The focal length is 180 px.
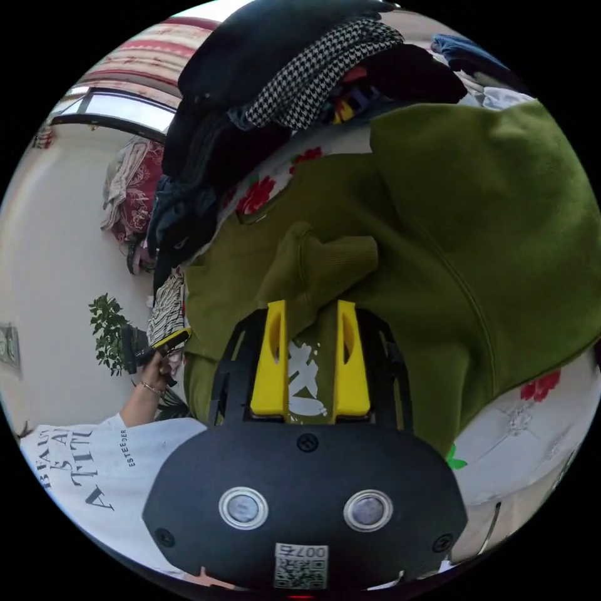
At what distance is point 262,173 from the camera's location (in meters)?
0.428

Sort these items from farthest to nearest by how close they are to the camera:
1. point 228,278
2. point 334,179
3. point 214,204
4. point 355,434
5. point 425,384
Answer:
point 214,204 > point 228,278 > point 334,179 > point 425,384 > point 355,434

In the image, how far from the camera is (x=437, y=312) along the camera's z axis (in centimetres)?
13.1

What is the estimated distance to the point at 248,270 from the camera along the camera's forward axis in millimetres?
350

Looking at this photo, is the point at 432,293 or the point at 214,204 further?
the point at 214,204

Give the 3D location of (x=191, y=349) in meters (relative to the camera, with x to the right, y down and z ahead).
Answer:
(-0.335, 0.127, 0.467)

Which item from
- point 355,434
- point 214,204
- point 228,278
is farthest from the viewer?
point 214,204

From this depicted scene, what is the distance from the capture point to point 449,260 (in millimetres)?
128

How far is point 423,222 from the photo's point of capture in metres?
0.142

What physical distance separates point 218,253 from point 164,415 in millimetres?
1404

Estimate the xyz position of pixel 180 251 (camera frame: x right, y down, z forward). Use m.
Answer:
(-0.538, -0.247, 0.657)

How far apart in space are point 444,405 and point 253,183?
0.632 m

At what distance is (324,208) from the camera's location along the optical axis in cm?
24.9

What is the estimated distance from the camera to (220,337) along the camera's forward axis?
391 millimetres

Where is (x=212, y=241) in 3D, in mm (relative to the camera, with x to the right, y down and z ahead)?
(-319, -236, 560)

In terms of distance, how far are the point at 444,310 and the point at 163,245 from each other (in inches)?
35.65

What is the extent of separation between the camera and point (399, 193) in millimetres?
151

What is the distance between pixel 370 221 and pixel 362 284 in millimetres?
84

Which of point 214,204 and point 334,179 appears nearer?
point 334,179

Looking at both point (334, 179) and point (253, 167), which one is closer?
point (334, 179)

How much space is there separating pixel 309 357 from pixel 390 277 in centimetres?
13.7

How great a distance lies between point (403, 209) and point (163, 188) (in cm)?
77.6

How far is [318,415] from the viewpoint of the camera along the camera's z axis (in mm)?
205
